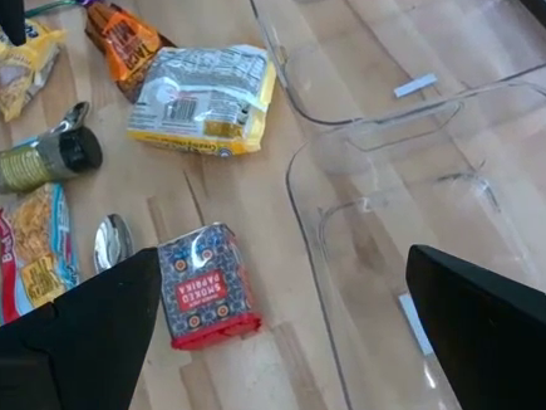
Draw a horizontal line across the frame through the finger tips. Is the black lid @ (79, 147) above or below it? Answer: above
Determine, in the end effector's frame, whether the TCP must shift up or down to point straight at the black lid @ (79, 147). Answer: down
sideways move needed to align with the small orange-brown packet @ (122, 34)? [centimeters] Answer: left: 15.9
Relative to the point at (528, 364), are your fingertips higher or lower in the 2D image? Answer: higher
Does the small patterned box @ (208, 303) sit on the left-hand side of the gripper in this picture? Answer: yes
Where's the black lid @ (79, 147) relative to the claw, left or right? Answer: left
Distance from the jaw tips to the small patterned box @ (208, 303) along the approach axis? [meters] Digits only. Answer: 0.159
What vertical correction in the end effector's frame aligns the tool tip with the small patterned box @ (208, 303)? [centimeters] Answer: down: 12.1
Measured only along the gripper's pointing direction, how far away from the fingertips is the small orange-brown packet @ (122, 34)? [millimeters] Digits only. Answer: 390
